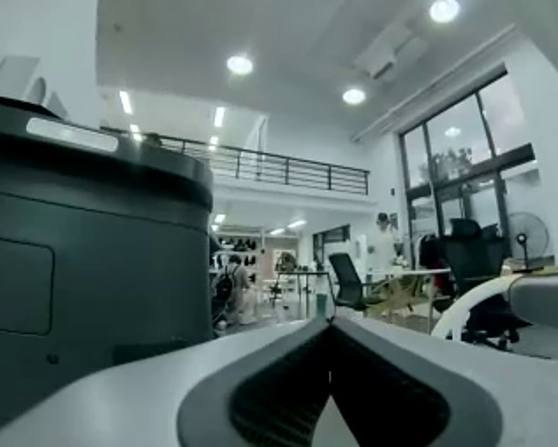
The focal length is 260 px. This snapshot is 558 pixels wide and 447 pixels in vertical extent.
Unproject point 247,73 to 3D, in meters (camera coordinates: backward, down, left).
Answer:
(-5.021, -3.073, 0.748)

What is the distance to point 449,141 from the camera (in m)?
4.648

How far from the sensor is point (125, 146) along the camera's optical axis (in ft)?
1.167

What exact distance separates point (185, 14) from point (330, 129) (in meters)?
4.187

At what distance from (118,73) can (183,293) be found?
6391mm

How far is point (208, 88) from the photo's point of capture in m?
5.357

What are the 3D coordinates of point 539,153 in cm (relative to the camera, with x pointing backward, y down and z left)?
(-278.8, -95.9, -393.9)

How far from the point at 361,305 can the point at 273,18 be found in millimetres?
4637

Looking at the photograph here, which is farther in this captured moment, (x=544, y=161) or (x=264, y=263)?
(x=264, y=263)

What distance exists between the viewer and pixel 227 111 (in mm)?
5616

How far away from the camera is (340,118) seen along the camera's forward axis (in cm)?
625.2

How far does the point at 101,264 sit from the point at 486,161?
213.95 inches

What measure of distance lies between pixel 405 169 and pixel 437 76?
234.8 cm

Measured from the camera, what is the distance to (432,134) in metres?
5.085

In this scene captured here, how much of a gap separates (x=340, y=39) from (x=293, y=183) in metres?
3.216

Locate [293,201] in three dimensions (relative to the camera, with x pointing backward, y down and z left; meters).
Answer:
(-5.830, -0.477, -0.299)

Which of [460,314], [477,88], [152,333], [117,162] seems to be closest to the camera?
[460,314]

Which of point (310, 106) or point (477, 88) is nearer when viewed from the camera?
point (477, 88)

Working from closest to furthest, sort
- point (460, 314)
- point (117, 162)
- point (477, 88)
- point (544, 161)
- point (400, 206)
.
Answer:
point (460, 314) → point (117, 162) → point (544, 161) → point (477, 88) → point (400, 206)

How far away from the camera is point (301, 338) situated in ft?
0.326

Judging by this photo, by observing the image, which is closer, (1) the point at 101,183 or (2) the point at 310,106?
(1) the point at 101,183

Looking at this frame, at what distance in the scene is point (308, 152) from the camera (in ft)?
20.252

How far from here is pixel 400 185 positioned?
5746 millimetres
